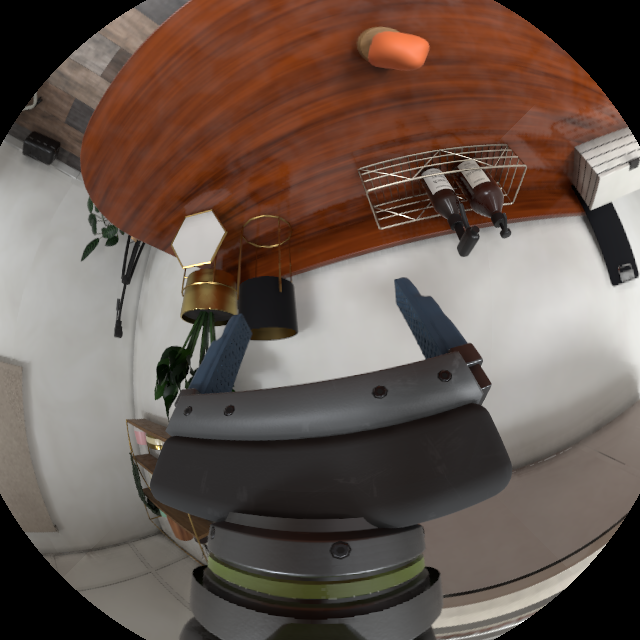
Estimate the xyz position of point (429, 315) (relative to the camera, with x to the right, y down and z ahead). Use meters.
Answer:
(0.055, -0.002, 0.100)

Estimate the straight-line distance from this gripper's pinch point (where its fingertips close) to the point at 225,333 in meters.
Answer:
0.066

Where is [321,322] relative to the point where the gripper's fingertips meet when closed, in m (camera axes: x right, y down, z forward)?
(0.005, 0.015, 0.376)

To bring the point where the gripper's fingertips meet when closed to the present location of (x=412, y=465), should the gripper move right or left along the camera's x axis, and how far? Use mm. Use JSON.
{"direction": "right", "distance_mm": 23}

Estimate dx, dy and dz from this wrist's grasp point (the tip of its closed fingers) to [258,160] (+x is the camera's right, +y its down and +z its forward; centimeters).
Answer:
(-11.0, -28.1, 16.0)

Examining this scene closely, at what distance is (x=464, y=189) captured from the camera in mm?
315

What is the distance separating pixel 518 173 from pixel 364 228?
1.491 feet

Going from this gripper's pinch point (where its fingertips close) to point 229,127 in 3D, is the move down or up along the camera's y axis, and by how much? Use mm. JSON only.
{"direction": "up", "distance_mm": 300}

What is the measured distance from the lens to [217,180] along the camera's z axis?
1.106 ft

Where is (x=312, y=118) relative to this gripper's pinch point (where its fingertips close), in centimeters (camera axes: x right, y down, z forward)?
(-1.0, -31.1, 9.0)

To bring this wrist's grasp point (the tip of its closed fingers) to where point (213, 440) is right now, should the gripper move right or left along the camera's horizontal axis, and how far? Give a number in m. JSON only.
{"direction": "left", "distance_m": 0.033}

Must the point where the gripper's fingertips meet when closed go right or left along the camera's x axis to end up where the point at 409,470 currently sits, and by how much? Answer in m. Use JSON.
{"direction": "right", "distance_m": 0.022}

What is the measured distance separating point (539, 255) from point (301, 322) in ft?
2.114

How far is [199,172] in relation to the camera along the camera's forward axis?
30.6cm

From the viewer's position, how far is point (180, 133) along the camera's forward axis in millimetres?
213

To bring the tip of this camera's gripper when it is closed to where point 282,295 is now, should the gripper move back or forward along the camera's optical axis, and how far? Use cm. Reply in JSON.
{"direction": "forward", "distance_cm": 27.2}

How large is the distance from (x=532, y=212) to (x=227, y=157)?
2.327ft

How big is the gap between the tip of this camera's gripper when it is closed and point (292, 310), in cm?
29.1

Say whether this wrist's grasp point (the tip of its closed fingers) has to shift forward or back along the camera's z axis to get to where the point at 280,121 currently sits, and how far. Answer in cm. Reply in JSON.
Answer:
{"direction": "forward", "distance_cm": 8.9}

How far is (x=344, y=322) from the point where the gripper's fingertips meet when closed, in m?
0.357
